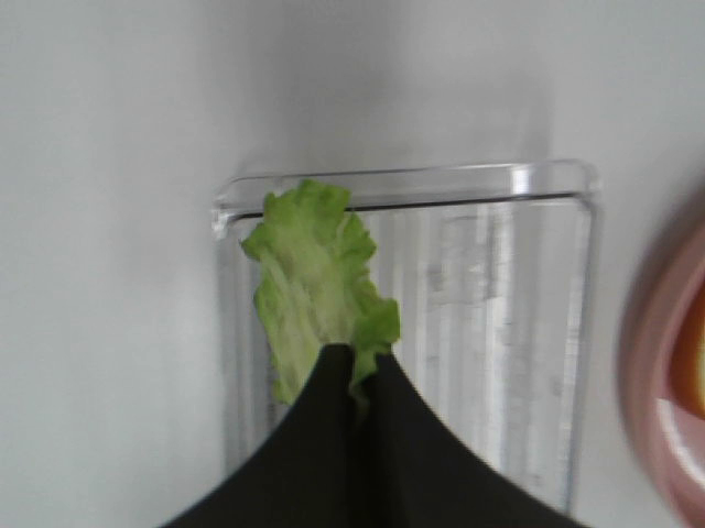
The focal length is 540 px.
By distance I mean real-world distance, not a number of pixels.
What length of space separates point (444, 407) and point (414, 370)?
25 millimetres

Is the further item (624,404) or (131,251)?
(624,404)

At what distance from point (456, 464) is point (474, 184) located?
0.577ft

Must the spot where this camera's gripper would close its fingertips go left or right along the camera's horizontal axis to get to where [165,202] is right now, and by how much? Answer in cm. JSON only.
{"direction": "left", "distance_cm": 7.3}

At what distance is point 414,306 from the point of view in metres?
0.243

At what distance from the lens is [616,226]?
0.253 m

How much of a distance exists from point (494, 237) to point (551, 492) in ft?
0.456

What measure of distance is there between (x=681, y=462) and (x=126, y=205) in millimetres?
296

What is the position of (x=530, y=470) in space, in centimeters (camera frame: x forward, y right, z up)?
(27.3, 8.9, -11.5)

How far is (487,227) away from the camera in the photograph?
24.1 cm

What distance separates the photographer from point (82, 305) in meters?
0.216

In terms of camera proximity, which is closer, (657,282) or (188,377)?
(188,377)

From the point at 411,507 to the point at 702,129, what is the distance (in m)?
0.254

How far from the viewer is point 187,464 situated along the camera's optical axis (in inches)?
9.31

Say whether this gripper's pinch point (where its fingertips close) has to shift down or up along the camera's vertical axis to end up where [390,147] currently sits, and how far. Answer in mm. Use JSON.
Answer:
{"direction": "up", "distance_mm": 70}

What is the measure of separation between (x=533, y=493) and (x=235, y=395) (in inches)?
6.26

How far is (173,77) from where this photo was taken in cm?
20.6

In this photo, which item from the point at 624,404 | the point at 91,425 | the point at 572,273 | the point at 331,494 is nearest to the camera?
the point at 331,494

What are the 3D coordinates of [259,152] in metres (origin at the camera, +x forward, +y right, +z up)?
(0.217, -0.036, 0.035)

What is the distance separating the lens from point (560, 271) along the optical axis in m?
0.253

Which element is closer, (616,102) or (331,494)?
(331,494)

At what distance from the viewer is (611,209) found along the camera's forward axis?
0.250m

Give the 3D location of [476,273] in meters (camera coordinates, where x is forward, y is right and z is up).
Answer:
(0.245, 0.057, -0.015)

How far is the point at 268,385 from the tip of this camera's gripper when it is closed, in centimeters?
12.5

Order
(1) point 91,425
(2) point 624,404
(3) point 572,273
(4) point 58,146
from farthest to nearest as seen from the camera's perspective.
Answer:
(2) point 624,404, (3) point 572,273, (1) point 91,425, (4) point 58,146

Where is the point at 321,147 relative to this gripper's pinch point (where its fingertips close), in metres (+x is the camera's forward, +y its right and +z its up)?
(0.100, -0.012, 0.069)

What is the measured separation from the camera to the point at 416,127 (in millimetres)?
226
